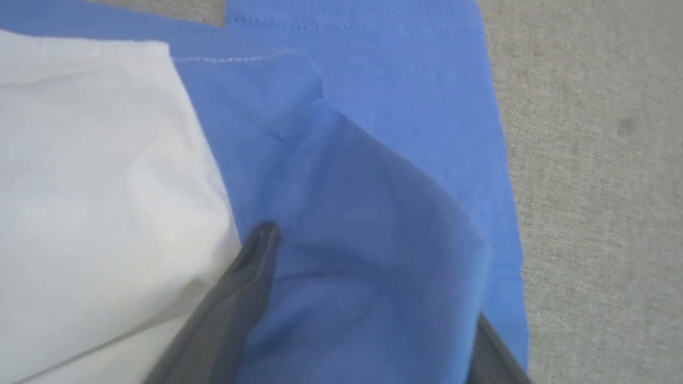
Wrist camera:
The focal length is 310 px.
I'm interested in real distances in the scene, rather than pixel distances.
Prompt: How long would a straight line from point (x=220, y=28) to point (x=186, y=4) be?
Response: About 1.6cm.

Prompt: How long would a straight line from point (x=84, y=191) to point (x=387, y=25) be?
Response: About 11.8cm.

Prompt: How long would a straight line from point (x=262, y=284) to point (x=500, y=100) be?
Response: About 11.8cm.

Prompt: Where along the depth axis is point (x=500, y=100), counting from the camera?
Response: 13.1cm from the camera.

